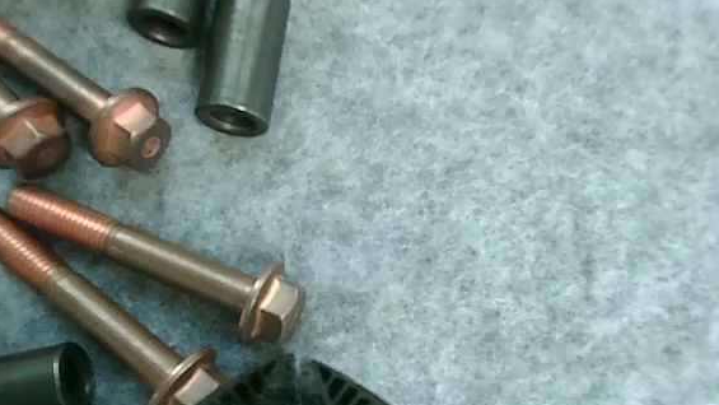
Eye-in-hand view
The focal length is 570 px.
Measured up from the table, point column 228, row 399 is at 27 mm.
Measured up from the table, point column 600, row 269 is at 0 mm.
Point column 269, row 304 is 16 mm above the table.
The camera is 138 mm above the table.
